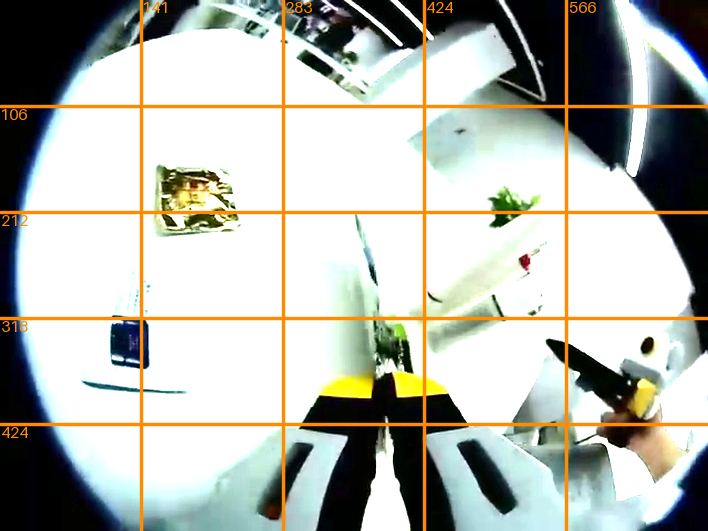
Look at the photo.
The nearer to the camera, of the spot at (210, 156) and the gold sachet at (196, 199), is the gold sachet at (196, 199).
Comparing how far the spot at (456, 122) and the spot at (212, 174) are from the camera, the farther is the spot at (456, 122).
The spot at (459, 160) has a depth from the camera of 103.5 in.
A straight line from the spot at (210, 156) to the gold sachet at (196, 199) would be 2.1 in long.
